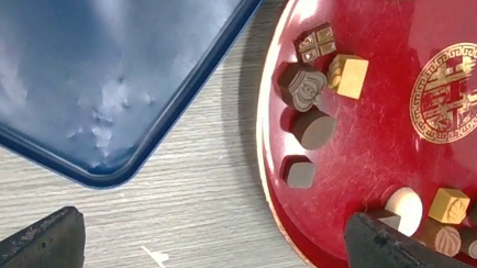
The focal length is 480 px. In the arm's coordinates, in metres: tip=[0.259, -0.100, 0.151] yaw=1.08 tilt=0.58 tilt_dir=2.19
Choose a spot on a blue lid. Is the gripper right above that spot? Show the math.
Blue lid: at (41, 14)
Spot straight below the gripper: (149, 110)
Offset right in the picture ≈ -0.052 m
Offset up in the picture ≈ 0.054 m
Picture right, in the arm's axes = (cos(yaw), sin(yaw)) = (cos(1.08), sin(1.08)) = (0.471, 0.882)
Picture up, in the arm's axes = (-sin(yaw), cos(yaw)) = (-0.882, 0.471)
Move = offset right × picture right + offset up × picture up = -0.052 × (0.471, 0.882) + 0.054 × (-0.882, 0.471) = (-0.072, -0.020) m
Target = tip + move = (0.259, -0.100) + (-0.072, -0.020) = (0.187, -0.120) m
Distance to move = √((-0.072)² + (-0.020)²) = 0.075 m
Lined up (within 0.02 m)? 0.075 ≥ 0.02, so no
